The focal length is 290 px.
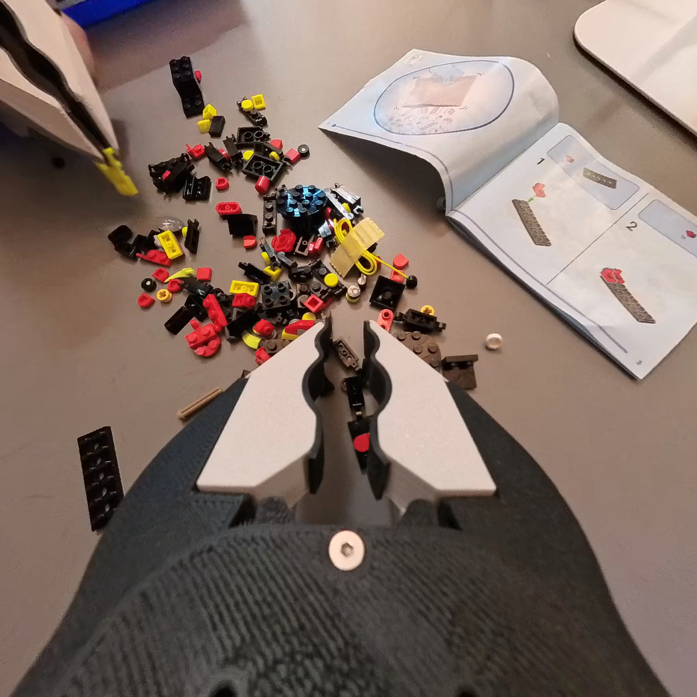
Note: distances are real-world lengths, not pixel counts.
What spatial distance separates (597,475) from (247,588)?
0.542 ft

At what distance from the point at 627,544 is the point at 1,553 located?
11.79 inches

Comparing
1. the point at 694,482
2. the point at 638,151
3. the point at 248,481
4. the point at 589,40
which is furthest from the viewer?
the point at 589,40

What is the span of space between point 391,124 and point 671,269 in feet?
0.594

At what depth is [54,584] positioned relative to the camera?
0.464 feet

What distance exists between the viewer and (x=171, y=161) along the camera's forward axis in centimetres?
20.0

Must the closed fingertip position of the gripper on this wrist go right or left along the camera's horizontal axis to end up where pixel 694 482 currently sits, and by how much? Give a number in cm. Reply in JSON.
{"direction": "right", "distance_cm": 16.0}

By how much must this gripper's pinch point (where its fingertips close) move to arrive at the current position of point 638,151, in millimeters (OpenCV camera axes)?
(184, -111, 33)

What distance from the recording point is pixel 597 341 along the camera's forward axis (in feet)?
0.499

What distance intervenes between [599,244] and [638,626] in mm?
184

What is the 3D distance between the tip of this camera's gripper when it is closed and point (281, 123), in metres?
0.167

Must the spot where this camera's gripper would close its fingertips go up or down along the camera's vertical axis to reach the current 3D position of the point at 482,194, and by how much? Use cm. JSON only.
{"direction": "up", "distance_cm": 8.0}

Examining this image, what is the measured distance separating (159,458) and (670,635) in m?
0.207

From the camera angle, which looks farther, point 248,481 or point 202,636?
point 248,481

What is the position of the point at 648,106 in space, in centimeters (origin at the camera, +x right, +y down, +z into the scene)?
(19.9, -16.1, 19.4)

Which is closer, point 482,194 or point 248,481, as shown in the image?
point 248,481

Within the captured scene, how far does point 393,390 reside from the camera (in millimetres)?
90

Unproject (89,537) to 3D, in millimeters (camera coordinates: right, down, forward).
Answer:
(-130, 94, 146)

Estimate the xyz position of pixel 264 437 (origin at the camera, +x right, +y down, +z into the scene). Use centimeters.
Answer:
(-2.1, 2.3, 7.5)

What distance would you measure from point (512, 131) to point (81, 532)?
12.71 inches

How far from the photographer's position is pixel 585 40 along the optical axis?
0.209 metres

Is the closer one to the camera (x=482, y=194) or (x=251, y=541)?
(x=251, y=541)

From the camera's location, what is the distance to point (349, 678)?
1.48 inches

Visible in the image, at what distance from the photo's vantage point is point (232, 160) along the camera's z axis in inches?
7.81

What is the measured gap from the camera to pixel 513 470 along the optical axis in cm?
6.7

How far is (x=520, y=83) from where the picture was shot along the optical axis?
0.577ft

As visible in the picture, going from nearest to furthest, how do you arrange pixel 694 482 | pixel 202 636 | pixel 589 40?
pixel 202 636, pixel 694 482, pixel 589 40
